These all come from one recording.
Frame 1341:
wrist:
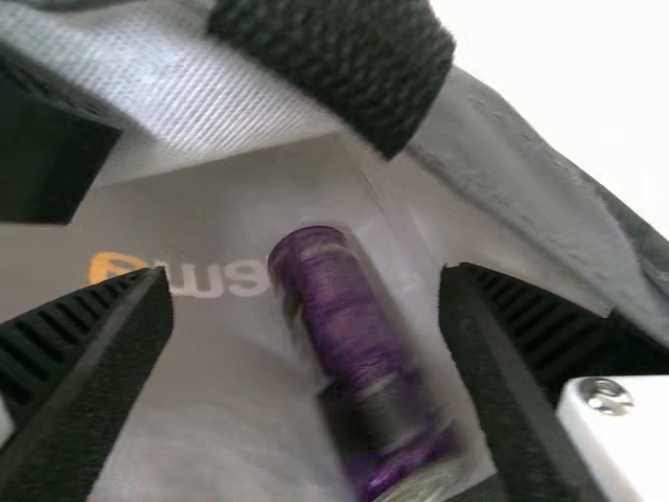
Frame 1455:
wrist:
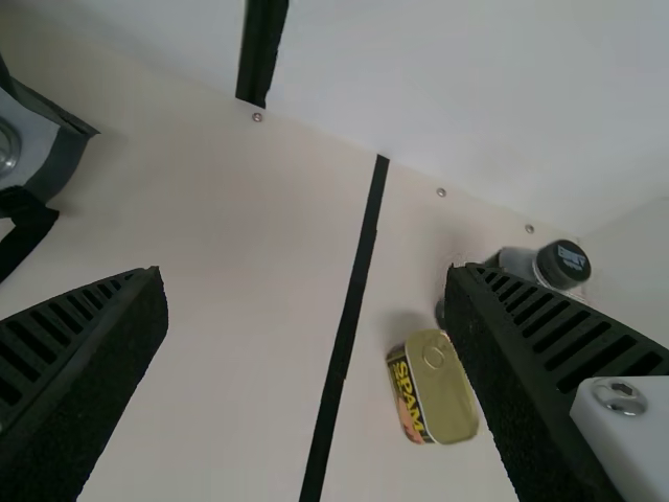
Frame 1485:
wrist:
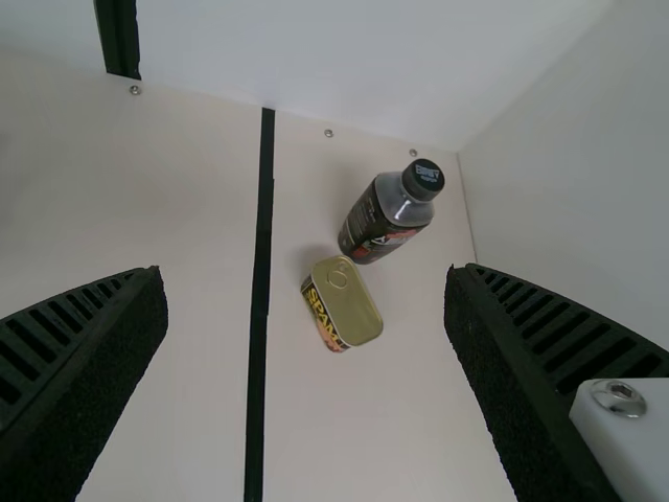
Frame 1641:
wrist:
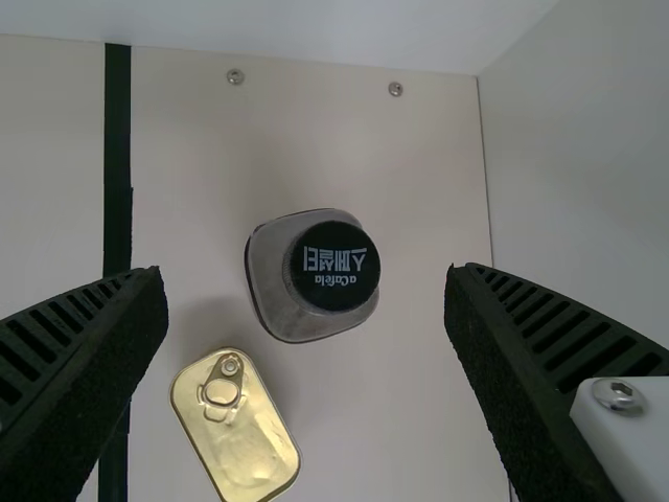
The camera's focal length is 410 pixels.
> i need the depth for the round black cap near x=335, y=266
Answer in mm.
170
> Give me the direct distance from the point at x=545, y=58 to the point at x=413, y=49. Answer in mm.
103
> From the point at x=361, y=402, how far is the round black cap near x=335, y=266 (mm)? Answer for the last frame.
199
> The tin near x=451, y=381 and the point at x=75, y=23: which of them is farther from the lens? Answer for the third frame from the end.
point at x=75, y=23
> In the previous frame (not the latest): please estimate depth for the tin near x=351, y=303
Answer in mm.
444
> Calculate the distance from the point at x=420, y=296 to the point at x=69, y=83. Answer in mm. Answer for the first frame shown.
249
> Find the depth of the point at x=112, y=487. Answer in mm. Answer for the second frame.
304
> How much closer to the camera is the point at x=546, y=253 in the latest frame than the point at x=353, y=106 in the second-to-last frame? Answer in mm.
262
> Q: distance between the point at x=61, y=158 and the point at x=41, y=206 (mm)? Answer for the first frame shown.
10
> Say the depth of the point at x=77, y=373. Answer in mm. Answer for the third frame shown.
73
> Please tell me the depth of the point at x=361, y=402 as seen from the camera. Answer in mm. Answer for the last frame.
330
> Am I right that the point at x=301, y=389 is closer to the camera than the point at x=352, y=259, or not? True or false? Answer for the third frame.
true
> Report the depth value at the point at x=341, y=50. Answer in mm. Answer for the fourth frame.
343
